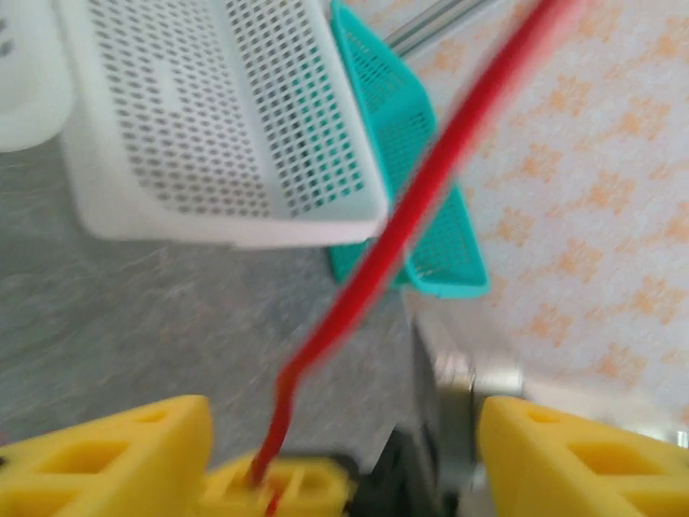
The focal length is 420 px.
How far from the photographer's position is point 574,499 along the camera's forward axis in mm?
60

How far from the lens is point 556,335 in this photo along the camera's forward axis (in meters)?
0.57

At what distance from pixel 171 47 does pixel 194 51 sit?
0.094 feet

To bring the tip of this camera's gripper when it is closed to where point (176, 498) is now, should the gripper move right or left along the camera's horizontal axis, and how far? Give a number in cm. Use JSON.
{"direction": "left", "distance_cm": 3.2}

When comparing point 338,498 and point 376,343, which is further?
point 376,343

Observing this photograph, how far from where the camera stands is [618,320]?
1.744 ft

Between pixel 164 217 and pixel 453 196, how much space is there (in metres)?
0.50

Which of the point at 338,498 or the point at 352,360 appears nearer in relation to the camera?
the point at 338,498

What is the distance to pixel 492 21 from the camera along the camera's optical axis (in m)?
0.61

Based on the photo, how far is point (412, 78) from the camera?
25.12 inches

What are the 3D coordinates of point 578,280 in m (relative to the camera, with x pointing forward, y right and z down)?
(0.556, 0.316, 0.028)

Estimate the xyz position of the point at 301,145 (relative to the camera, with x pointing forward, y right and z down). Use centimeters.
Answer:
(42.5, -3.7, -11.4)

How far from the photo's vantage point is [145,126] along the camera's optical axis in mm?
326

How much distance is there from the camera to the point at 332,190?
1.338 ft

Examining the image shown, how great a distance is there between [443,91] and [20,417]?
25.54 inches

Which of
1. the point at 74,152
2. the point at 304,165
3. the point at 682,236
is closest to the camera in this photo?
the point at 74,152

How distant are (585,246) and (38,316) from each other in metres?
0.59

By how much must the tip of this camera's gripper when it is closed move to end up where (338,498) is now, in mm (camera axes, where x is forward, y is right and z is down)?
(43, -1, 43)

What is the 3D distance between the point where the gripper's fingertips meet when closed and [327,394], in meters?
0.32

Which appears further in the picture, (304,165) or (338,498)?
(304,165)

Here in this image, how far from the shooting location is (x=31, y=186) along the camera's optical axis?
25.0cm

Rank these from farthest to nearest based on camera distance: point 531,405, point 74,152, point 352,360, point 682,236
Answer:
point 682,236
point 352,360
point 74,152
point 531,405

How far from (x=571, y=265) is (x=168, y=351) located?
508mm

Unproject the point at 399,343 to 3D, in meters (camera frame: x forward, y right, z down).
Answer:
(0.549, 0.079, 0.108)

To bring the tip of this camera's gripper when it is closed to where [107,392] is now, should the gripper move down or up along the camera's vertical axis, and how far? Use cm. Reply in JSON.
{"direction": "down", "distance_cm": 4.3}

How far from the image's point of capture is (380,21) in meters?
0.64

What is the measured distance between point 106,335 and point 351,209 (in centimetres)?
22.7
